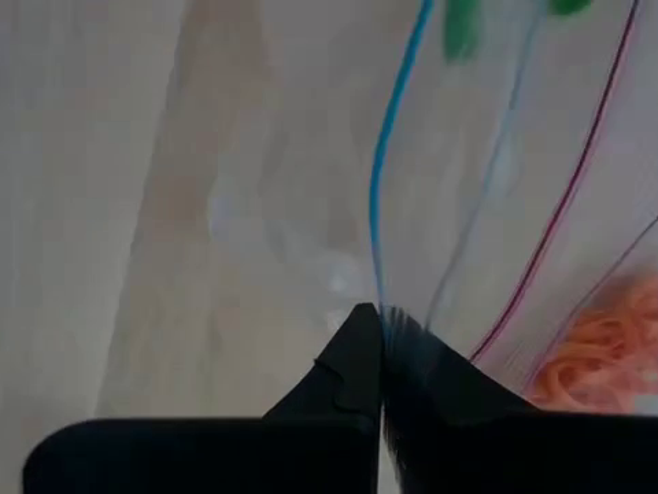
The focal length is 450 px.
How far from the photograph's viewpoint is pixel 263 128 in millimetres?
205

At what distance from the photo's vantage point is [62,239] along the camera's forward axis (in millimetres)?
202

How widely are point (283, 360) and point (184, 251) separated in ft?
0.24

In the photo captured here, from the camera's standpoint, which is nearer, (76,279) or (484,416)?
(484,416)

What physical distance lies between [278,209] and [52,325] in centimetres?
12.0

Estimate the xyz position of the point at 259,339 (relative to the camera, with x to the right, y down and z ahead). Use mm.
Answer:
(-35, 47, 226)

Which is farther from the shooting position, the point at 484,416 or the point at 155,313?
the point at 155,313

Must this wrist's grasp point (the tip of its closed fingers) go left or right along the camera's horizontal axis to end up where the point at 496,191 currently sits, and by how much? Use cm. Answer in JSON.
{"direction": "right", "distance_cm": 7.5}

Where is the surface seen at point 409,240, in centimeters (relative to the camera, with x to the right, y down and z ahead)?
(4.0, -0.3, 22.4)

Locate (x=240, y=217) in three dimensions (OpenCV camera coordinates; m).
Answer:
(-0.042, -0.014, 0.212)

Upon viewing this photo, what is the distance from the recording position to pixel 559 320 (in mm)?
249

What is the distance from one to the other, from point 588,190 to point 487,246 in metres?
0.06

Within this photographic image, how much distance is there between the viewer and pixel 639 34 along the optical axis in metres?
0.22

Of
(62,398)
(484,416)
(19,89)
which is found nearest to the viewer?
(484,416)

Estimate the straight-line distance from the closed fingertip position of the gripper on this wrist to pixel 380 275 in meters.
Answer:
0.12

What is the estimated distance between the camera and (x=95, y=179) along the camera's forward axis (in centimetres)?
19.9

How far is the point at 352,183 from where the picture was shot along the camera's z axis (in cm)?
21.6

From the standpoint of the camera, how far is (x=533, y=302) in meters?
0.24

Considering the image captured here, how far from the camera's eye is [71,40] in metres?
0.19

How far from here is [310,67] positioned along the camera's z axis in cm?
20.2

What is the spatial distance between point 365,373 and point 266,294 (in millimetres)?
156

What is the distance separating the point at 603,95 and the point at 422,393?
227 mm

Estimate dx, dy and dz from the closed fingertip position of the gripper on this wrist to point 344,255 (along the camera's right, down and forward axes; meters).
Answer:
(-0.003, -0.015, 0.114)

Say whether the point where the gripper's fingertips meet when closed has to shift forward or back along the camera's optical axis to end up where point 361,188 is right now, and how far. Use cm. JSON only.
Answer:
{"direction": "forward", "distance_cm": 10.8}

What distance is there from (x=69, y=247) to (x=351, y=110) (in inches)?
5.71

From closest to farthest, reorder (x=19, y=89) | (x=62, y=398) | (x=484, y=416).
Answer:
(x=484, y=416)
(x=19, y=89)
(x=62, y=398)
